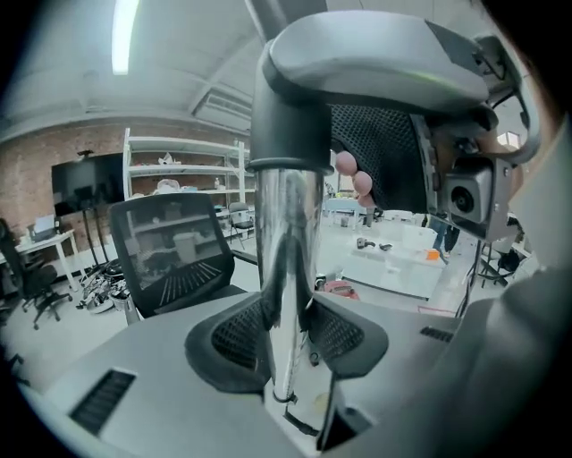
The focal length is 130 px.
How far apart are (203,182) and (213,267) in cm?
279.0

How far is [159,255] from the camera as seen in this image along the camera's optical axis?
1.437 ft

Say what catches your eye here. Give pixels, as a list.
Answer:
- chrome vacuum wand (286, 241)

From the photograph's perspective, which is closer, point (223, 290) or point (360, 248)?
point (223, 290)

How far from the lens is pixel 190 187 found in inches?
79.62

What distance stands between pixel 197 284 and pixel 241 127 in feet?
12.444

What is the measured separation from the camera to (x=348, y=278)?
1.502 meters

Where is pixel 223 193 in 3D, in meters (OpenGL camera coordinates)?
(-1.493, 0.814, -3.116)

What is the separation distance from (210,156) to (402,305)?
4.147 meters

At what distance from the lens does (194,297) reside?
1.792ft

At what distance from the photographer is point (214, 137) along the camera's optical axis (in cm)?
269.9

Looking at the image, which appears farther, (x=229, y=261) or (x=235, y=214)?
(x=235, y=214)

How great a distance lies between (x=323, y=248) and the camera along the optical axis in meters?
2.579

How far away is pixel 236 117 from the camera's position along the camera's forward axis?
2.455 m

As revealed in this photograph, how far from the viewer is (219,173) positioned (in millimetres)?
2883

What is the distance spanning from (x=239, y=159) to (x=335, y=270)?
9.213 feet

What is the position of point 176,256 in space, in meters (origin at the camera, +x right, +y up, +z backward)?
(-0.479, -0.131, -0.501)

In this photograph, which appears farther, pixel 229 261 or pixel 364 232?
pixel 364 232
